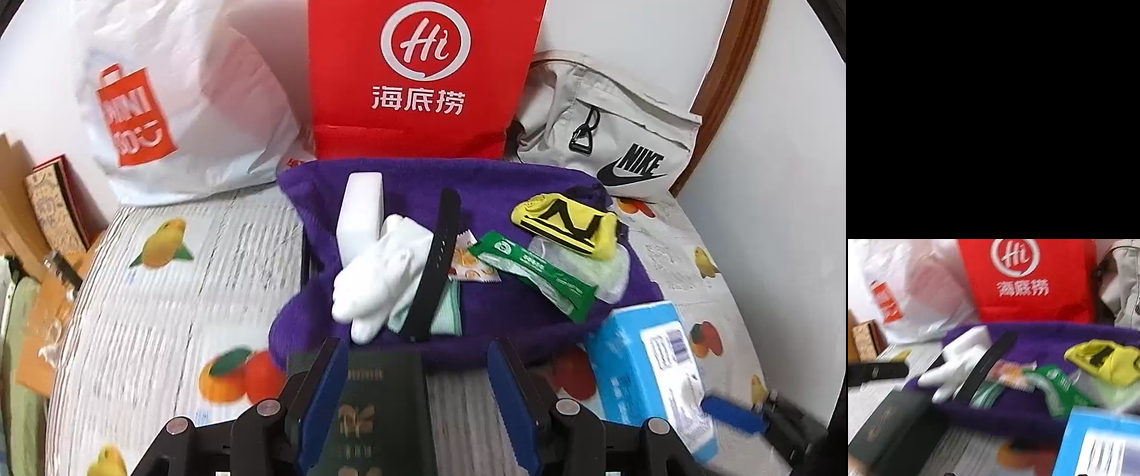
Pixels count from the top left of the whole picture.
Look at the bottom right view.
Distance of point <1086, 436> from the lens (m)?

0.166 meters

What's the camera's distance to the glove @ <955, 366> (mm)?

315 millimeters

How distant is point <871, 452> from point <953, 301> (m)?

0.347 meters

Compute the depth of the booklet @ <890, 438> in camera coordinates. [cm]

21.8 centimeters

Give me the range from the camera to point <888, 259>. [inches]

15.7 inches

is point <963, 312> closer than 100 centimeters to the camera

yes

